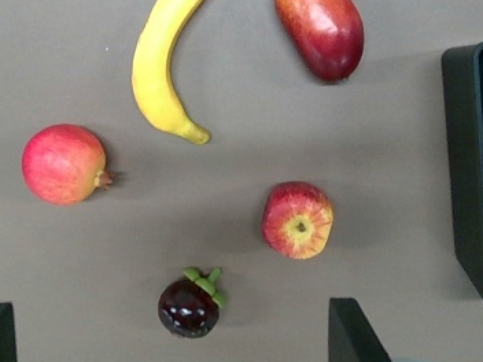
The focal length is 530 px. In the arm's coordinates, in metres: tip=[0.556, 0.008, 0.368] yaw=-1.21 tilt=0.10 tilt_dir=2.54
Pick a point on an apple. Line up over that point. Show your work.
Apple: at (297, 215)
Spot straight below the gripper: (230, 118)
Error right in the picture ≈ 0.062 m
Error up in the picture ≈ -0.079 m
Picture right, in the arm's axes = (cos(yaw), sin(yaw)) = (cos(-1.21), sin(-1.21)) = (0.353, -0.936)
Picture up, in the arm's axes = (-sin(yaw), cos(yaw)) = (0.936, 0.353)
Move = error right × picture right + error up × picture up = 0.062 × (0.353, -0.936) + (-0.079) × (0.936, 0.353) = (-0.052, -0.086) m
New position = tip + move = (0.556, 0.008) + (-0.052, -0.086) = (0.504, -0.078) m
Length of the move = √((-0.052)² + (-0.086)²) = 0.100 m
Lined up before the move (within 0.02 m)? 0.100 ≥ 0.02, so no
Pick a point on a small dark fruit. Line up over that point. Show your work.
Small dark fruit: at (191, 303)
Spot straight below the gripper: (230, 118)
Error right in the picture ≈ -0.037 m
Error up in the picture ≈ -0.173 m
Picture right, in the arm's axes = (cos(yaw), sin(yaw)) = (cos(-1.21), sin(-1.21)) = (0.353, -0.936)
Picture up, in the arm's axes = (-sin(yaw), cos(yaw)) = (0.936, 0.353)
Move = error right × picture right + error up × picture up = -0.037 × (0.353, -0.936) + (-0.173) × (0.936, 0.353) = (-0.175, -0.026) m
New position = tip + move = (0.556, 0.008) + (-0.175, -0.026) = (0.381, -0.018) m
Length of the move = √((-0.175)² + (-0.026)²) = 0.177 m
Lined up before the move (within 0.02 m)? 0.177 ≥ 0.02, so no
